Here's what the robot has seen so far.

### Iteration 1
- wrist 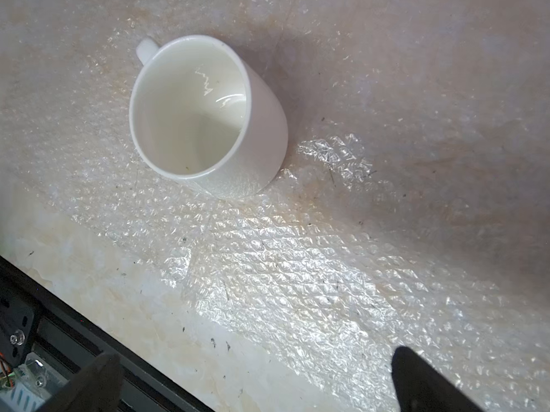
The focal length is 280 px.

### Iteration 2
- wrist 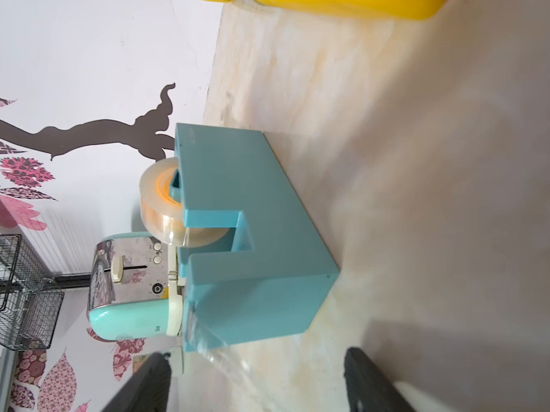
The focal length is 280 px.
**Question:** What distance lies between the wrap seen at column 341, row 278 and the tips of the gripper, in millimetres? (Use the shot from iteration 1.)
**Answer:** 143

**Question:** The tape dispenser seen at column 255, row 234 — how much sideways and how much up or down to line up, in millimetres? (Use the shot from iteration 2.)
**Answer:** left 2, up 27

